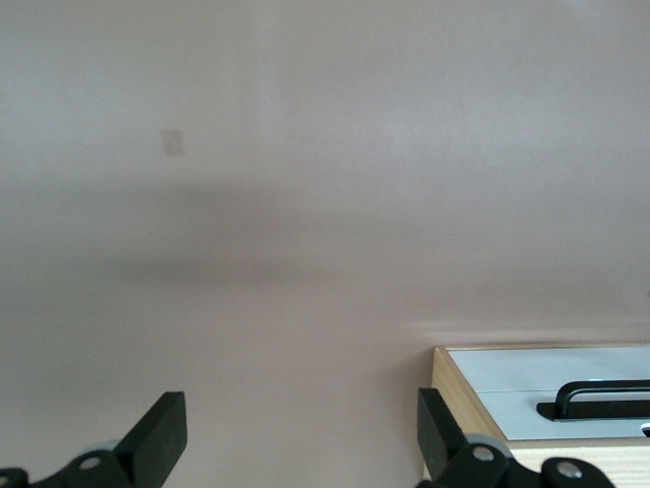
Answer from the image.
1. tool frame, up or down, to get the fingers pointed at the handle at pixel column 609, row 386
down
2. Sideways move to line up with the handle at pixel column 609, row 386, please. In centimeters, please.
right: 30.3
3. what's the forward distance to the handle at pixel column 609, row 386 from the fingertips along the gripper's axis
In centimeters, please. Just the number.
23.4
